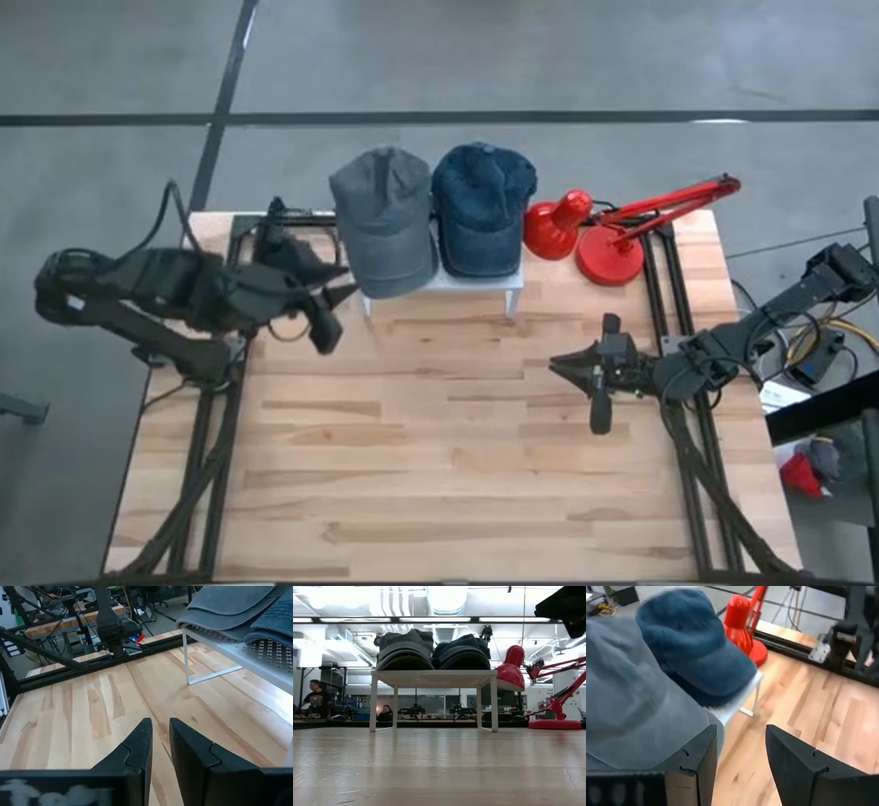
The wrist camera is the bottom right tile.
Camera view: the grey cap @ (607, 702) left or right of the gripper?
Left
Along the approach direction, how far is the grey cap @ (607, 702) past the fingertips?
105 millimetres
